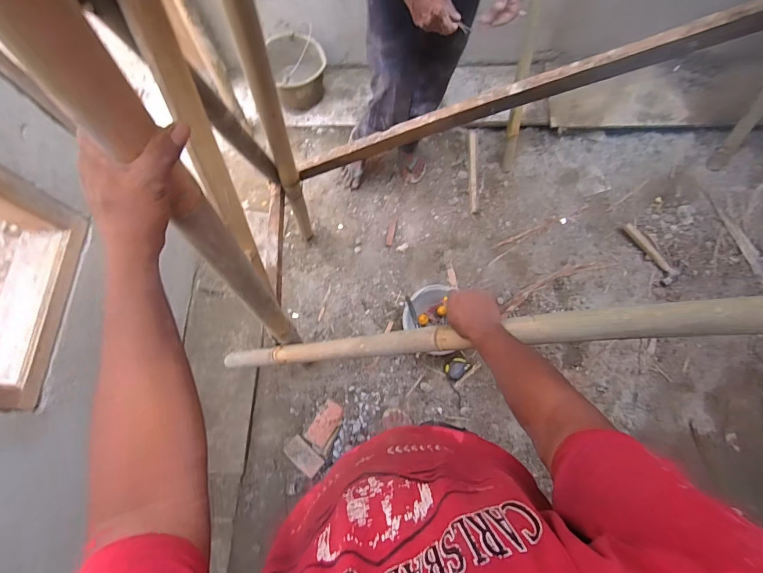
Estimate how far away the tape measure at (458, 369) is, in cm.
144.3
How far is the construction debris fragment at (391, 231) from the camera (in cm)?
163.0
